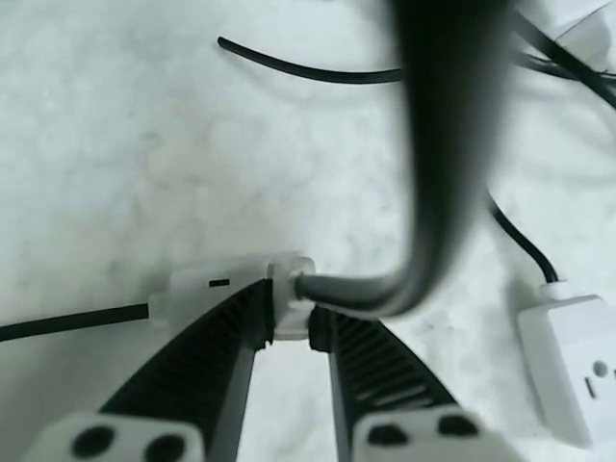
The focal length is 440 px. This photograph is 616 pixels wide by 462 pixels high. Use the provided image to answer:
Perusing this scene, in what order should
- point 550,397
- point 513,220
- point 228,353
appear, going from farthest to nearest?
point 513,220 > point 550,397 > point 228,353

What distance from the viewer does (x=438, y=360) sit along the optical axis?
165 millimetres

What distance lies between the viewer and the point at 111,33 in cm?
18.5

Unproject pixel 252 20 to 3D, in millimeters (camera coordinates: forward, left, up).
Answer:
(189, 22, 88)

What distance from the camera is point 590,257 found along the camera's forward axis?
17.7 cm

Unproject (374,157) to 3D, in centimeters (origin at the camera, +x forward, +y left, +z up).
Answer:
(17.9, -3.0, 2.8)

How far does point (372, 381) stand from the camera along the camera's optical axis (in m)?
0.089

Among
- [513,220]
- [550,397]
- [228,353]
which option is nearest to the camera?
[228,353]

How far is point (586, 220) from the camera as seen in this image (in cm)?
18.0

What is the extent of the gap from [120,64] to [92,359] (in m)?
0.117

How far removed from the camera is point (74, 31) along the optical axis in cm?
18.4

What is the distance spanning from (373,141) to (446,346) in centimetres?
8.5

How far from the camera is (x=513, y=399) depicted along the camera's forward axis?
0.164 metres

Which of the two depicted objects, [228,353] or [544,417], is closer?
[228,353]

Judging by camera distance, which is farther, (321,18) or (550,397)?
(321,18)

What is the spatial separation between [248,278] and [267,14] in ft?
0.373

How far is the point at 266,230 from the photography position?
170 millimetres

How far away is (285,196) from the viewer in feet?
0.570

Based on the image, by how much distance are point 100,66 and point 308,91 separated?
0.086 meters

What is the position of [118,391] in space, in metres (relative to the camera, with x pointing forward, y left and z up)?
(0.085, 0.035, -0.032)

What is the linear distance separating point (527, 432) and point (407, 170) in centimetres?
10.8

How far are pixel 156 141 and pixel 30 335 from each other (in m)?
0.084

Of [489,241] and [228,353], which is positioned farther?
[489,241]
